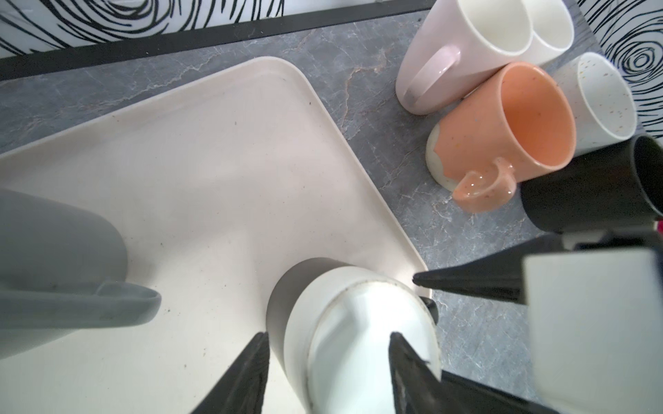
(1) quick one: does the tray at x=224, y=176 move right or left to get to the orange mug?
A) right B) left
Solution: A
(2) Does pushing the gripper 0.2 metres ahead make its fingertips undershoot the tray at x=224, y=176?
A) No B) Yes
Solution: A
